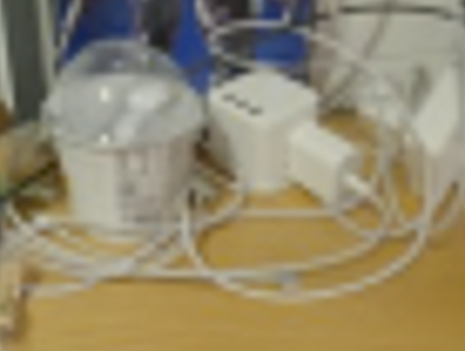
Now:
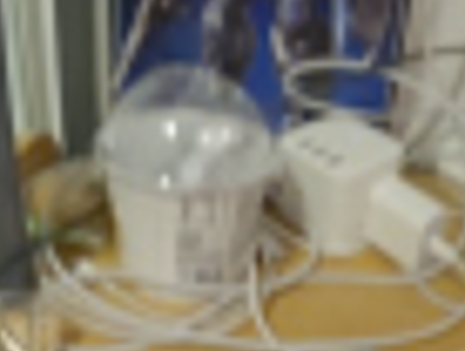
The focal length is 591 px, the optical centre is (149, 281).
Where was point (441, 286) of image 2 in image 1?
[358, 217]
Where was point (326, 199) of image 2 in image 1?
[251, 144]
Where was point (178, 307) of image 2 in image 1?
[122, 246]
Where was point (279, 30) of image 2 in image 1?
out of view
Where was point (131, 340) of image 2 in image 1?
[84, 278]
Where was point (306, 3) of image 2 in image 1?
out of view
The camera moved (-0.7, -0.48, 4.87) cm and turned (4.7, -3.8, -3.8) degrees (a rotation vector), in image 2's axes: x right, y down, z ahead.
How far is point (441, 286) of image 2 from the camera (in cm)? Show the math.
Match in image 1: (358, 217)
Lens distortion: too large to triangulate
Depth by eye ≈ 32.7 cm
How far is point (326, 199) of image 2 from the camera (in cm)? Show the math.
Match in image 1: (251, 144)
Lens distortion: too large to triangulate
Depth by eye ≈ 33.6 cm
